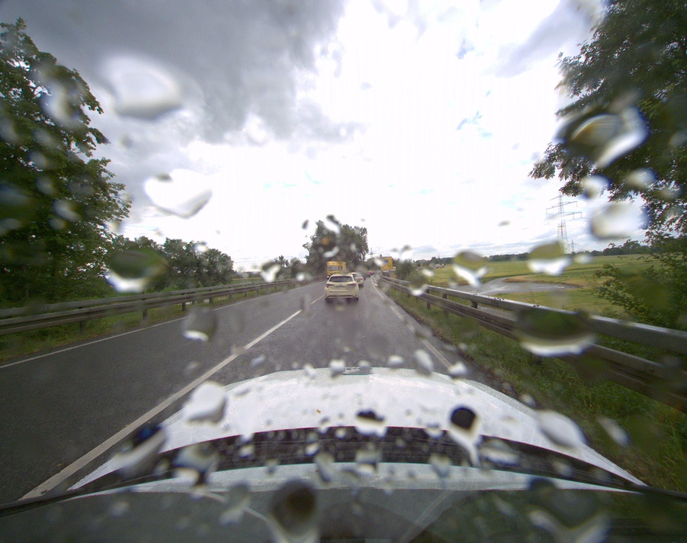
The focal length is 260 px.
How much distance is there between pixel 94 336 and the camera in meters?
6.51

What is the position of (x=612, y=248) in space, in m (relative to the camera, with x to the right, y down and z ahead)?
(3.69, -0.29, 3.60)

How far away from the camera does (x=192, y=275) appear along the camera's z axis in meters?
40.8

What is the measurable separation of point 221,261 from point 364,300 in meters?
40.4

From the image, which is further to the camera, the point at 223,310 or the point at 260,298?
the point at 260,298

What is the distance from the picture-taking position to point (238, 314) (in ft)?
31.5

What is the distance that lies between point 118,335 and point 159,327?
905 mm

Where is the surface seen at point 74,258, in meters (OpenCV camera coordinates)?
(-10.36, -0.42, 9.73)

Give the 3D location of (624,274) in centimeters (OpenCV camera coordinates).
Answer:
(585, 10, 544)

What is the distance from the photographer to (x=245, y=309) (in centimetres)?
1082

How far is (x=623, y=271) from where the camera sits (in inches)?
219

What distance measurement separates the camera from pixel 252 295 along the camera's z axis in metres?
17.2

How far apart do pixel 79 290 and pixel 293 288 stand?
51.8 feet

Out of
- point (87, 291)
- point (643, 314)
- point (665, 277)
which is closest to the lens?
point (665, 277)

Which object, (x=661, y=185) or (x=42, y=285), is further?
(x=42, y=285)

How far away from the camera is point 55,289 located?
913 cm

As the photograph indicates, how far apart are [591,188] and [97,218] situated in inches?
641

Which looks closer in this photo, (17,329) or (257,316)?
(17,329)

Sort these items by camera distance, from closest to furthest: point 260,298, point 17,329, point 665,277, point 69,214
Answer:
point 665,277
point 17,329
point 69,214
point 260,298

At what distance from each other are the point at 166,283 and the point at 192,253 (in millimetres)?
5862

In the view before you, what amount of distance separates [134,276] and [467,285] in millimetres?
79526

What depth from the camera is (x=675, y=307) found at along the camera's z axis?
11.7ft

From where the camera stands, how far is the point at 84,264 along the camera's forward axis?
1062 centimetres
